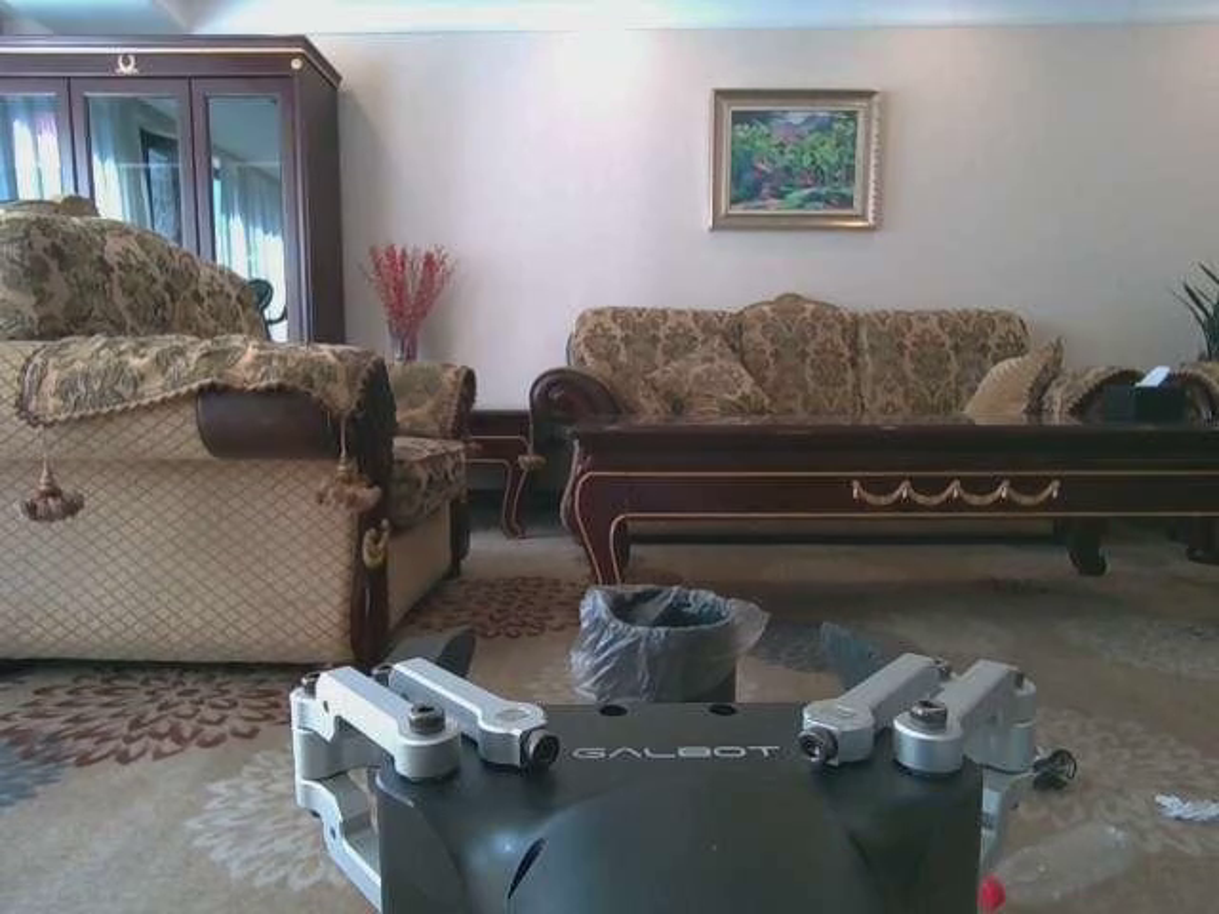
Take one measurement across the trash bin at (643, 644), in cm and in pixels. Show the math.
Actual span ≈ 25.7 cm
Edge pixels: (576, 644), (753, 644)
Span in pixels = 753 − 576 = 177 px
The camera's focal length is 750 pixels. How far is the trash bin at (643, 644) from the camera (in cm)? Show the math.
Depth = focal length × actual span ÷ span in pixels = 750 × 25.7 ÷ 177 = 108.9 cm
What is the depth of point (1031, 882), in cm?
85.4
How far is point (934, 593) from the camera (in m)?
2.165
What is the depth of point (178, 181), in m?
3.287
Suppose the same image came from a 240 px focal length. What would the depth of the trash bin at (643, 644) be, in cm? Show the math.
Depth = focal length × actual span ÷ span in pixels = 240 × 25.7 ÷ 177 = 34.8 cm
